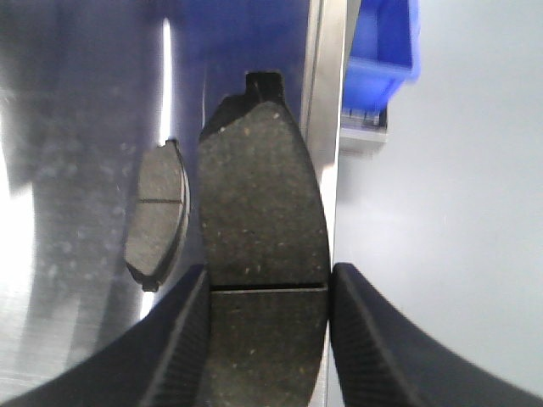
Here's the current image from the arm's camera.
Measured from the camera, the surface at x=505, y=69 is 144.5 centimetres away.
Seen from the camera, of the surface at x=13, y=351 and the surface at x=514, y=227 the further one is the surface at x=514, y=227.
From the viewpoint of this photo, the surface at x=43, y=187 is 31.0 centimetres away.
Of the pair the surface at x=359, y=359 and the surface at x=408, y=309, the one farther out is the surface at x=408, y=309.
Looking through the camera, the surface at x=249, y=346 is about 11.8 centimetres away.
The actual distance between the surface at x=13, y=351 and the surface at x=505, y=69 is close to 161.0 centimetres.
